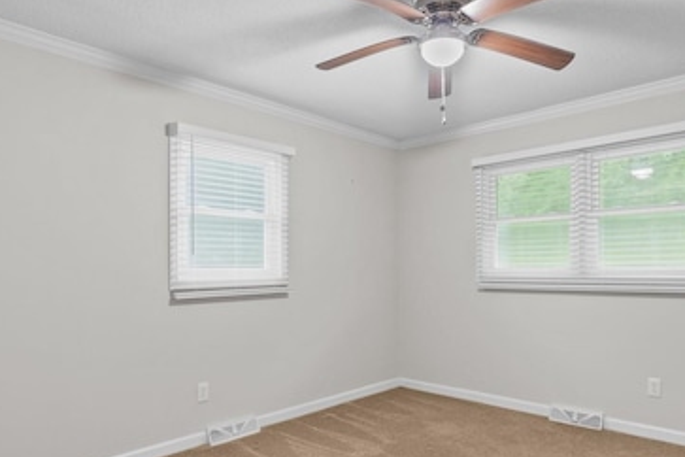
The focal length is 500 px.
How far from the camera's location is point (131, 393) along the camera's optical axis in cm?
313

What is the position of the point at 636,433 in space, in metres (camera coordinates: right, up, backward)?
(2.09, -1.45, -3.33)

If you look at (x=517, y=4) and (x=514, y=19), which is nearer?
(x=517, y=4)

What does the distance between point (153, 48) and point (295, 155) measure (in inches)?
54.5

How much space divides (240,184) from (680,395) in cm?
341

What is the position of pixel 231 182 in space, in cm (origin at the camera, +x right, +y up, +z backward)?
(-79, 32, -376)

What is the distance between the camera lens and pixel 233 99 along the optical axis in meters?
3.78

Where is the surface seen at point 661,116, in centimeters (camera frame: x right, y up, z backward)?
(221, 77, -339)

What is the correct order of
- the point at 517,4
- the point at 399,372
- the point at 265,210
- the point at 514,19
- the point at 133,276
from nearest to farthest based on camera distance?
the point at 517,4
the point at 514,19
the point at 133,276
the point at 265,210
the point at 399,372

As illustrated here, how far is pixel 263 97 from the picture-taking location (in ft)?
12.8

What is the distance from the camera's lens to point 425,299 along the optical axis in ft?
15.6

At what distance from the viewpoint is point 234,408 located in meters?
3.61

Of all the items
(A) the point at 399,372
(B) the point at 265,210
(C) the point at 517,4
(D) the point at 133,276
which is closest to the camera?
(C) the point at 517,4

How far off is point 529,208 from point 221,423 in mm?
2904

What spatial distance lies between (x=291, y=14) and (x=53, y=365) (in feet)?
7.41

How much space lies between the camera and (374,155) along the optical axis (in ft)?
16.0

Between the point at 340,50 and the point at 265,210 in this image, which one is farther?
the point at 265,210

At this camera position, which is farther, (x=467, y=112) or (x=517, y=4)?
(x=467, y=112)

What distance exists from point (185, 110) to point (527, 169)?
265cm

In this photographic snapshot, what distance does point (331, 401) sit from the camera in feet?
13.9

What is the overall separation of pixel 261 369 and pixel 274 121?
1.91m

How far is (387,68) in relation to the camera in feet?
10.7

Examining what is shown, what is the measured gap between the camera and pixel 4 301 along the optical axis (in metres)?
2.71
